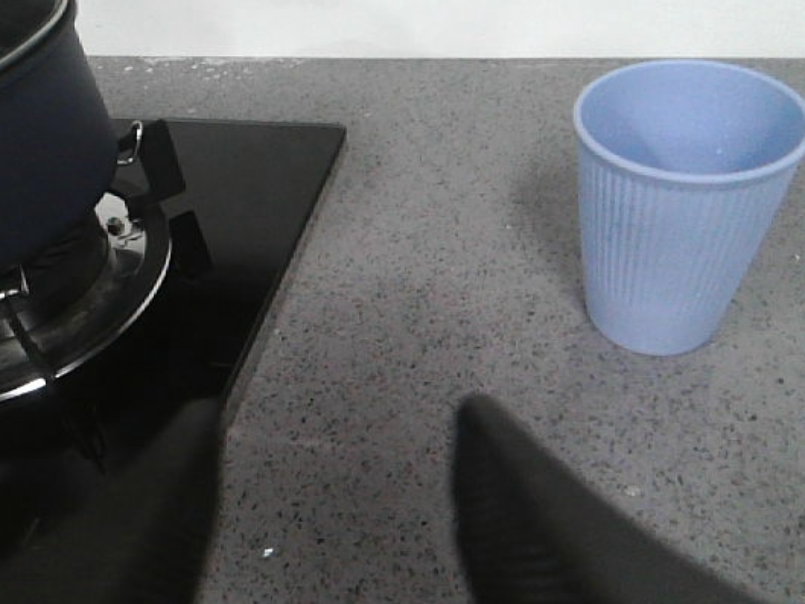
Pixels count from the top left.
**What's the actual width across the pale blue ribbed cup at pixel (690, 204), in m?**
0.075 m

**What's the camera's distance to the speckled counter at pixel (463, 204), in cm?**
42.8 cm

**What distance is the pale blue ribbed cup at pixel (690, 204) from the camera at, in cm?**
25.7 cm

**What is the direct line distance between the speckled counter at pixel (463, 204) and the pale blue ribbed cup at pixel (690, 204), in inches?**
7.0 in

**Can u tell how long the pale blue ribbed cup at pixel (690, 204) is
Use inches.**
4.7 in

